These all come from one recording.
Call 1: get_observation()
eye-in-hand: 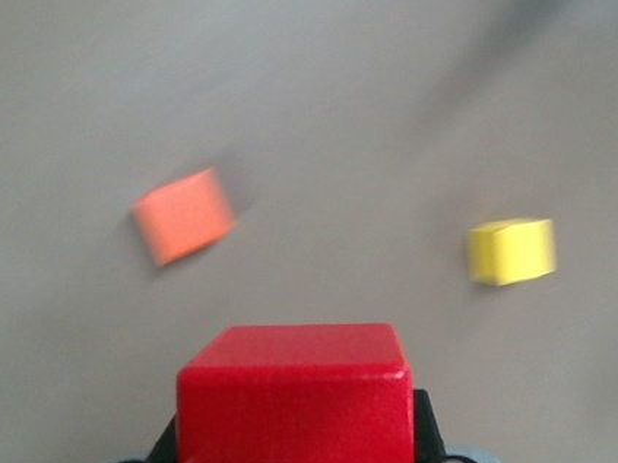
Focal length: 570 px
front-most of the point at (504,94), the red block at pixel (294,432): the red block at pixel (294,432)
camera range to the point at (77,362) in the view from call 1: 45 centimeters
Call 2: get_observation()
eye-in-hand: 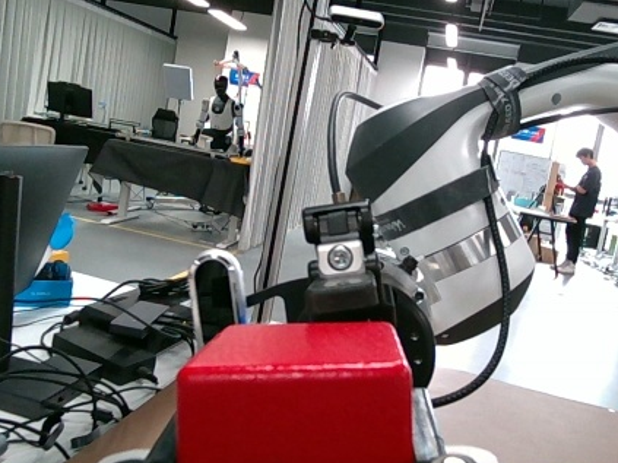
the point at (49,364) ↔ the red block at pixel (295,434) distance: 100 centimeters
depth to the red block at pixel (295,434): 12 centimeters
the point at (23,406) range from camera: 87 centimeters
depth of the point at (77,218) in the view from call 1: 44 centimeters
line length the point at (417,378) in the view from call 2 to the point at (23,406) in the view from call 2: 76 centimeters
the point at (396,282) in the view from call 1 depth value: 52 centimeters
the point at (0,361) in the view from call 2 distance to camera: 93 centimeters
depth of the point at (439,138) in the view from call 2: 44 centimeters
